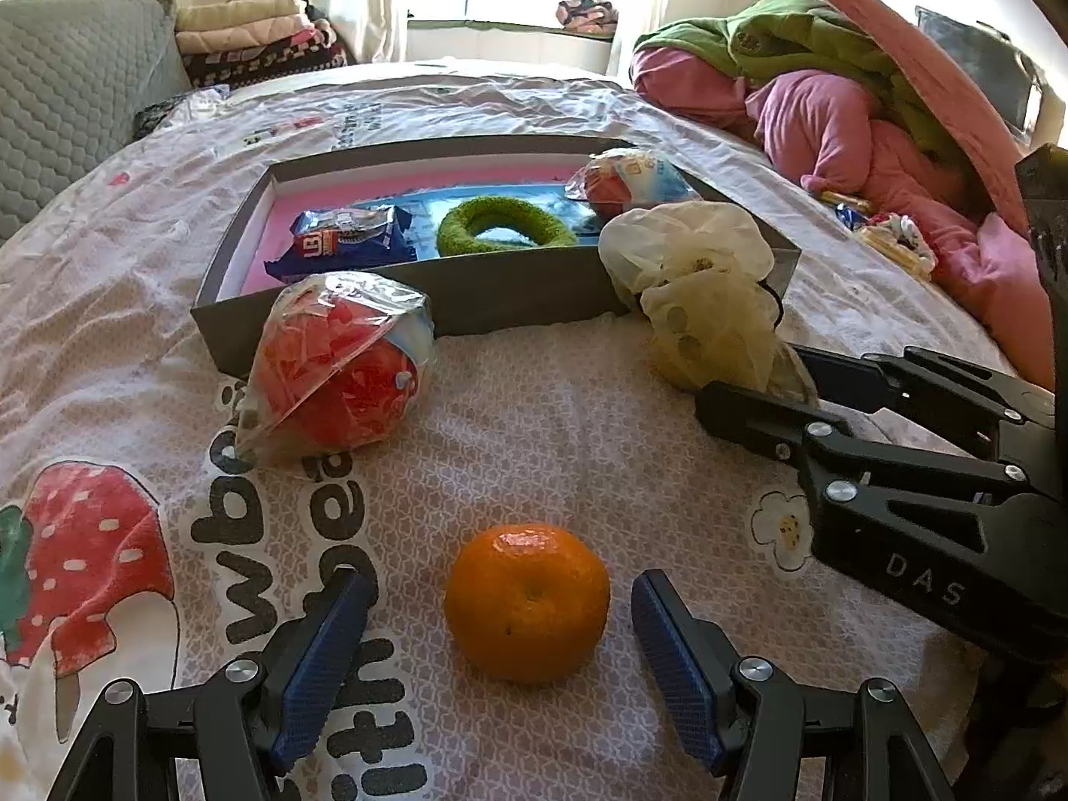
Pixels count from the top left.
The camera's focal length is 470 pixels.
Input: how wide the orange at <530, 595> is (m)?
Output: 0.037 meters
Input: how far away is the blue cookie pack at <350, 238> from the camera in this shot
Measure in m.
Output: 0.184 meters
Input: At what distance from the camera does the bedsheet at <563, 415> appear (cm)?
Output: 15.4 centimeters
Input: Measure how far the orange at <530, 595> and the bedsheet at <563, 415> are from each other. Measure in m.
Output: 0.073 meters
